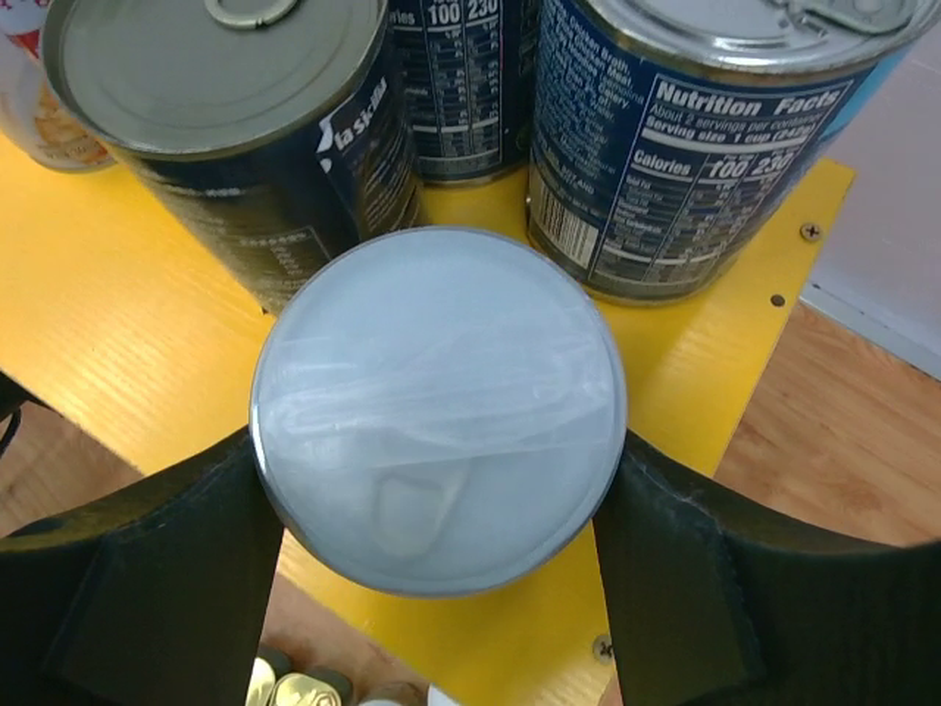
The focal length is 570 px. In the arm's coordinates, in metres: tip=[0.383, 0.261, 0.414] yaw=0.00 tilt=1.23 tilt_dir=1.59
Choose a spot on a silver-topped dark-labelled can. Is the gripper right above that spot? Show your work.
Silver-topped dark-labelled can: pixel (256, 111)
Where the gripper would land: (441, 424)
Gap right in the picture: about -0.035 m
Gap up in the picture: about 0.051 m
Picture right, in the arm's axes = (cos(yaw), sin(yaw)) = (cos(0.00), sin(0.00)) = (1.000, 0.000)
Picture up, in the arm's axes = (-sin(yaw), cos(yaw)) = (0.000, 1.000)
Move = gap right * picture right + gap up * picture up = -0.035 * (1.000, 0.000) + 0.051 * (0.000, 1.000) = (-0.035, 0.051) m
New position = tip + move = (0.383, 0.261) + (-0.035, 0.051) = (0.348, 0.312) m
Length of the move = sqrt((-0.035)^2 + 0.051^2) = 0.062 m
Lined up (within 0.02 m)? 0.062 >= 0.02, so no
